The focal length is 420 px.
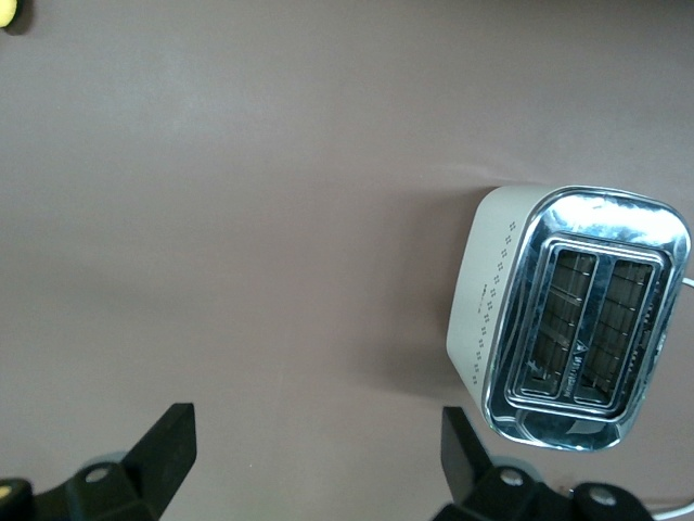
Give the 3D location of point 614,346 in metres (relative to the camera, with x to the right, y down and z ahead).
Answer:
(0.254, 0.081, 0.399)

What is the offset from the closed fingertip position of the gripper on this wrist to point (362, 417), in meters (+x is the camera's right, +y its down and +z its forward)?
(0.029, 0.158, 0.425)

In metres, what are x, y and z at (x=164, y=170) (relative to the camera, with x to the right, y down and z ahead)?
(-0.232, -0.114, 0.523)

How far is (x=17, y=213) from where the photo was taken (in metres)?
0.53

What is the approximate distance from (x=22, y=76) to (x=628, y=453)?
0.95 m

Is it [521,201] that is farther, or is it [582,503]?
[521,201]

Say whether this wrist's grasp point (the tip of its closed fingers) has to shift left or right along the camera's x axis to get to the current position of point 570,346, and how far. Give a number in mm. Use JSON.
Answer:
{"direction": "right", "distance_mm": 214}

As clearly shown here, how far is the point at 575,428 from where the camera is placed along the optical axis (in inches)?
15.90

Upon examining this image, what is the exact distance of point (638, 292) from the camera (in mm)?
379

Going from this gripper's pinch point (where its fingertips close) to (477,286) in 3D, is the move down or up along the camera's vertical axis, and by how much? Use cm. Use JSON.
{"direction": "up", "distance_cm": 3.4}

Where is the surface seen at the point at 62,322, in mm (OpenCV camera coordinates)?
(-386, 81, 558)

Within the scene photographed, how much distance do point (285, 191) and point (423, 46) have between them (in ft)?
0.79

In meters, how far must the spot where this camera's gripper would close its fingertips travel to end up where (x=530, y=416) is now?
0.31

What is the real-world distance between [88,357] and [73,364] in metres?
0.02

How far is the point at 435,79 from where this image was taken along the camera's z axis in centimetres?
50.6

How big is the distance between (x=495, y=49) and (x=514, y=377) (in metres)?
0.38

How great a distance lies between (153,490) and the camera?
12.1 cm

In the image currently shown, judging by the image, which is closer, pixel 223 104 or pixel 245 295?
pixel 223 104

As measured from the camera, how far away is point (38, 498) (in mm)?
101

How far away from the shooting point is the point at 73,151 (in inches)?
20.37

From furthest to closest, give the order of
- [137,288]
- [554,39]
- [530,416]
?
[137,288] → [554,39] → [530,416]

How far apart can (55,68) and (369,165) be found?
39.5cm

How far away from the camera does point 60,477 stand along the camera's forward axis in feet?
1.98

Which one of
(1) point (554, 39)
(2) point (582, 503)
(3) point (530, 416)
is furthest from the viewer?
(1) point (554, 39)

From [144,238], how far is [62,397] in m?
0.26

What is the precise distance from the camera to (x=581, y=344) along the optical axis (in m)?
0.38

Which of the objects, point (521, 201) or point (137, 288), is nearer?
point (521, 201)
